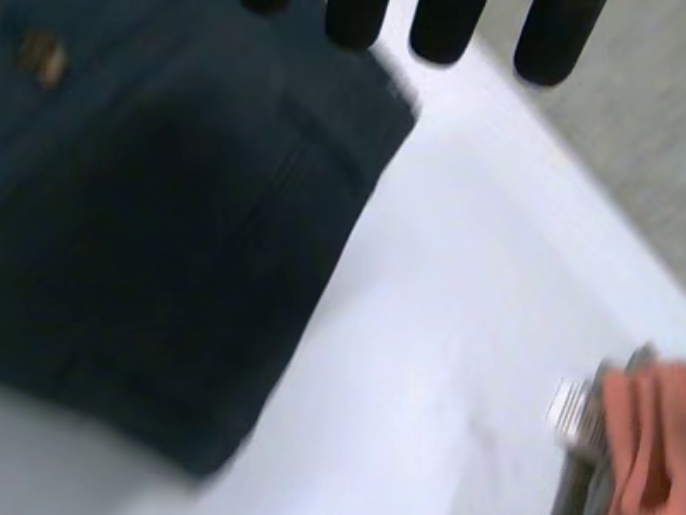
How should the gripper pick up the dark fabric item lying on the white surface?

It should pinch the fabric gently near an edge and lift it slowly to avoid bunching it.

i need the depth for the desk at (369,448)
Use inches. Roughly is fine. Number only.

11

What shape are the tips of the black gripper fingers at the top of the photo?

Rounded

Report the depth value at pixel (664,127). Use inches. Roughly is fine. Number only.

24

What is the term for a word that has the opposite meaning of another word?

Such a word is called an antonym.

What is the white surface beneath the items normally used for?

Supporting objects placed on it

